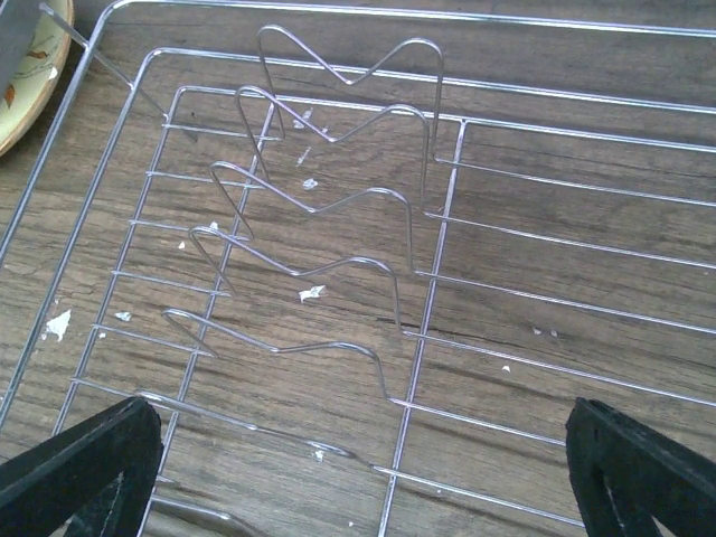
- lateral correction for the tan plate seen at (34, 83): Left.
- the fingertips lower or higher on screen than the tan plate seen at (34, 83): Lower.
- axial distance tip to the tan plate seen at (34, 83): 22.7 cm.
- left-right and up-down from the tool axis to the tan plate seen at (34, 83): 21.1 cm left; 6.2 cm up.
